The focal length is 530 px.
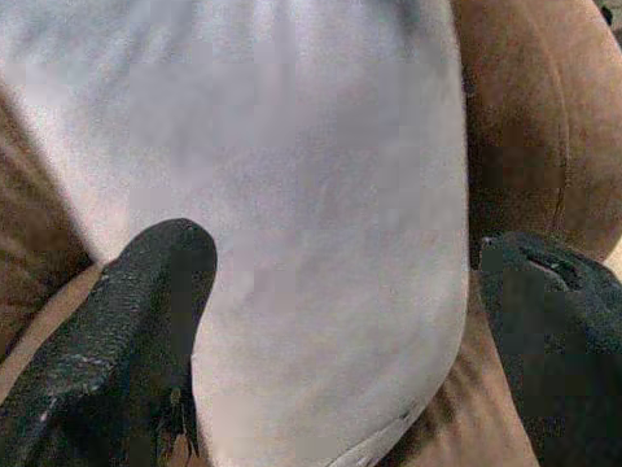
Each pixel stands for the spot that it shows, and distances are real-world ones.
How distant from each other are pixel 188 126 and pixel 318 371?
164mm

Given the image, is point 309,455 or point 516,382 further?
point 309,455

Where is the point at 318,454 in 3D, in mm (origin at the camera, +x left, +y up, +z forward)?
(-5, -147, 360)

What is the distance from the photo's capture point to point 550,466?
8.0 cm

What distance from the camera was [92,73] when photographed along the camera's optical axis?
8.42 inches

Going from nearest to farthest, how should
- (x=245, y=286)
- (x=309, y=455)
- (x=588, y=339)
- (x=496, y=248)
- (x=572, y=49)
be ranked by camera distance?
(x=588, y=339) → (x=496, y=248) → (x=245, y=286) → (x=309, y=455) → (x=572, y=49)

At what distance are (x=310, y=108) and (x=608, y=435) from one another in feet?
0.629

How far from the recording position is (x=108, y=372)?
61mm

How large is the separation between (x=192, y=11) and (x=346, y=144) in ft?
0.297

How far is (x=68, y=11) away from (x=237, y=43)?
69 mm

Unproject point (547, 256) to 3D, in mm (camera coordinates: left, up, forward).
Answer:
(-38, -4, 87)

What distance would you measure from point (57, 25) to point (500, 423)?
440 mm

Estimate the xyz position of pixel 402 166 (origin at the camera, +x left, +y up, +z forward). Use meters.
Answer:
(-0.047, 0.034, 0.272)

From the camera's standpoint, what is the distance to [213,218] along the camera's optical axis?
0.809ft

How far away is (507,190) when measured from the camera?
49.1cm

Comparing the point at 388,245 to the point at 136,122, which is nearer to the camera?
the point at 136,122

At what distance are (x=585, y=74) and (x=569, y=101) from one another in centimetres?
2.5

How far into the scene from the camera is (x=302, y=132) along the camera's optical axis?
0.790 feet

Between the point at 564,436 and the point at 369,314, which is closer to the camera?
the point at 564,436

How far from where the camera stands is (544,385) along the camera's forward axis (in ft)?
0.266

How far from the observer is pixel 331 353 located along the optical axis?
0.312 metres

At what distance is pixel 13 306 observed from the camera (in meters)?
0.618

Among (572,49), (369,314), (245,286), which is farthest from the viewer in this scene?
(572,49)
